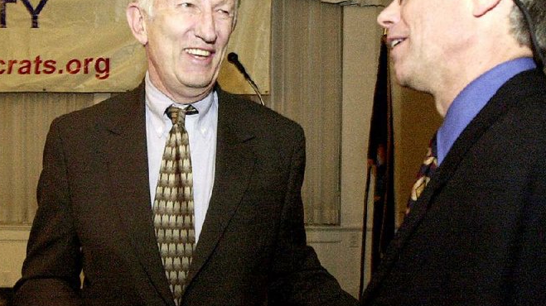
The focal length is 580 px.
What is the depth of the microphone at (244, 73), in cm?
259.8
